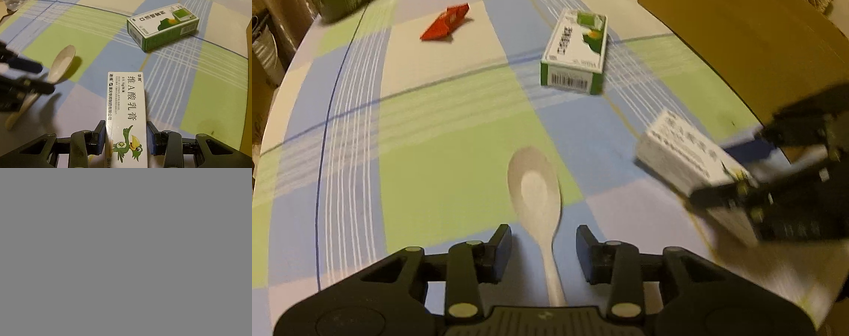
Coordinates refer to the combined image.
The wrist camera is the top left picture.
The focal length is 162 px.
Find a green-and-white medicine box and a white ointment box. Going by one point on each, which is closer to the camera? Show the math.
Green-and-white medicine box: pixel (162, 25), depth ≈ 22.9 cm
White ointment box: pixel (126, 109), depth ≈ 13.9 cm
Comparison: 13.9 < 22.9
Closer to the camera: white ointment box
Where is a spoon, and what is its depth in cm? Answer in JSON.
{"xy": [61, 64], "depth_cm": 22.0}
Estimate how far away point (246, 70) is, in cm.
21.5
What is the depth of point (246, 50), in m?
0.238
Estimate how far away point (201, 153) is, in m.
0.070
